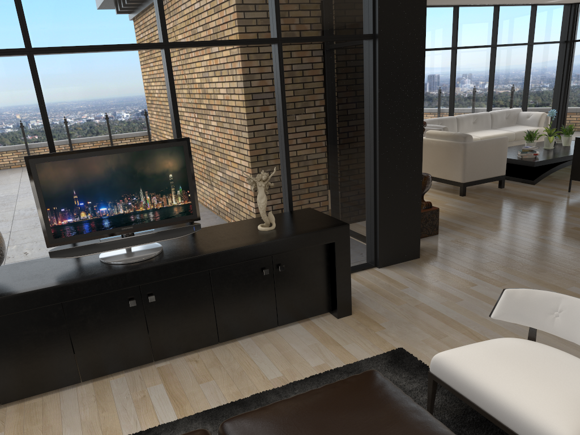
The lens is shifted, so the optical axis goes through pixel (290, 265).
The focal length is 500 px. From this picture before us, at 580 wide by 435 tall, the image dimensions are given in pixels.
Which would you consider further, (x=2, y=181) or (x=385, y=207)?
(x=385, y=207)

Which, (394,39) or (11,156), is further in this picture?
(394,39)

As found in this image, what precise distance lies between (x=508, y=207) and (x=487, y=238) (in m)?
1.33

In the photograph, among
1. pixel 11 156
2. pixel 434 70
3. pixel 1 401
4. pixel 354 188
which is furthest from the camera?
pixel 434 70

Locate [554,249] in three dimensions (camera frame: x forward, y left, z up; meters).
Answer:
(4.93, -2.61, 0.16)

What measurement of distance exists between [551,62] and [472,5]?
8.38 ft

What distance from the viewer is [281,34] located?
381 centimetres

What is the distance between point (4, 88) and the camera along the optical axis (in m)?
3.16

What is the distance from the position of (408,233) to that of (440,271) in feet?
1.58

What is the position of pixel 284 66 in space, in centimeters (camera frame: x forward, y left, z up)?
(389, 5, 155)

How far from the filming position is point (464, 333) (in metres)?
3.53

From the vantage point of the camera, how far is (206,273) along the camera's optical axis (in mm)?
3363

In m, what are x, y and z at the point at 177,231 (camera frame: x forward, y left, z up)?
(3.42, 0.77, 0.23)

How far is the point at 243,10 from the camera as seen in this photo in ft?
11.9

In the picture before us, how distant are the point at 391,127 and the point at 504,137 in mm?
3571

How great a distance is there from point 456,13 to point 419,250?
6.24 m

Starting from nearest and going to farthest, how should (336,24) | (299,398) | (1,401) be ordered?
(299,398) → (1,401) → (336,24)

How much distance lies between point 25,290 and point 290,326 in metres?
1.81

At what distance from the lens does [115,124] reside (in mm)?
3495

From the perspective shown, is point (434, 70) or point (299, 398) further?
point (434, 70)

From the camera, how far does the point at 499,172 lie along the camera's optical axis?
23.8 ft

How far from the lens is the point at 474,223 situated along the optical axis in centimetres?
590

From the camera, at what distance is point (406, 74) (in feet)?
14.0
